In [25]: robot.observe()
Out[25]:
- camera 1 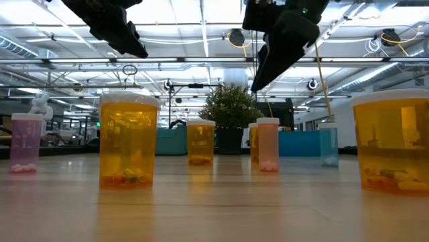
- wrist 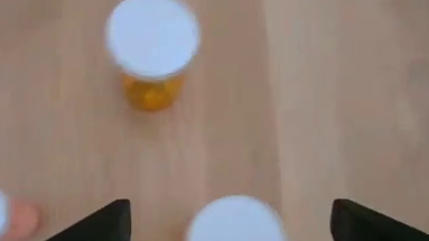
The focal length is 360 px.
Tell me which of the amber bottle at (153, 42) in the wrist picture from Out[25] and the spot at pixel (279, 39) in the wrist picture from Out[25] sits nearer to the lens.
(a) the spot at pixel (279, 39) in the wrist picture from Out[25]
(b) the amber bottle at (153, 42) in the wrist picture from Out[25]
(b)
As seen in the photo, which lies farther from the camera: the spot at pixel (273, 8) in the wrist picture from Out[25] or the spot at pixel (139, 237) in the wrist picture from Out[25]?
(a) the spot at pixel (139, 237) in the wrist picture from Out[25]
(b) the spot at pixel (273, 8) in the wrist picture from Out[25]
(b)
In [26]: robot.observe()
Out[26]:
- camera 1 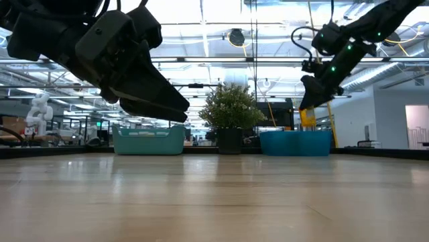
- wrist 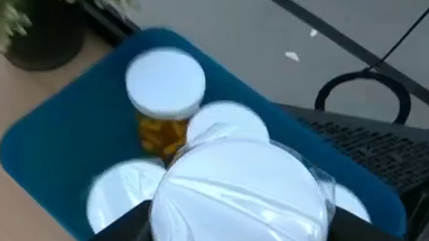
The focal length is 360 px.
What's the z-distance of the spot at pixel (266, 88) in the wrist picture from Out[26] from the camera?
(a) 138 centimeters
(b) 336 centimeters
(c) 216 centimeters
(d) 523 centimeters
(a)
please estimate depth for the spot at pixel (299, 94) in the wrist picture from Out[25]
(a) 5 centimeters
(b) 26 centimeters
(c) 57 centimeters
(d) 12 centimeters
(b)
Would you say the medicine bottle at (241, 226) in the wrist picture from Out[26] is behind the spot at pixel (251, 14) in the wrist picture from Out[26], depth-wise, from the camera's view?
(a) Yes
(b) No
(b)
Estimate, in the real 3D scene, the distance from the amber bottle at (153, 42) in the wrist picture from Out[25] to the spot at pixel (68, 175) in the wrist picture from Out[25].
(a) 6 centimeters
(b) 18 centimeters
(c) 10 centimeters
(c)
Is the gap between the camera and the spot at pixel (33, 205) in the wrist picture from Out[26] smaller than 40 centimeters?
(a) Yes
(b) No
(a)
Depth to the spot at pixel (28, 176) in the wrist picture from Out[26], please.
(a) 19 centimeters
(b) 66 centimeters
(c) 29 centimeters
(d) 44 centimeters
(a)
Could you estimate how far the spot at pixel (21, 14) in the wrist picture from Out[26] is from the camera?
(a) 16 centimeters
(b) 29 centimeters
(a)
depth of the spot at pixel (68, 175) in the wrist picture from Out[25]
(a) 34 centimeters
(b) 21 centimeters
(b)
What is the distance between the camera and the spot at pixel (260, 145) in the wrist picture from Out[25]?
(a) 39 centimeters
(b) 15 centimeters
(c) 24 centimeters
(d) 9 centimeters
(c)
